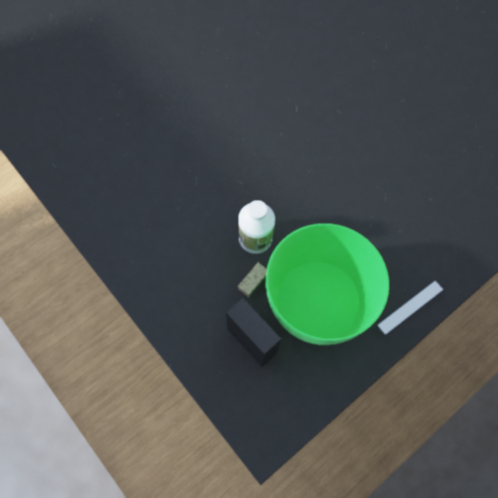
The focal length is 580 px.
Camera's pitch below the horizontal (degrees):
69
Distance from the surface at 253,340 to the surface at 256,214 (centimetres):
20
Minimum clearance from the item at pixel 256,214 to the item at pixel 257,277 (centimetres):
2
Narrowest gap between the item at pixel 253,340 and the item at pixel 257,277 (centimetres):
4
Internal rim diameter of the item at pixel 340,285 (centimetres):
19
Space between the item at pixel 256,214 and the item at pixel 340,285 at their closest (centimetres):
4
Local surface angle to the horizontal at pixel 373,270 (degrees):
82
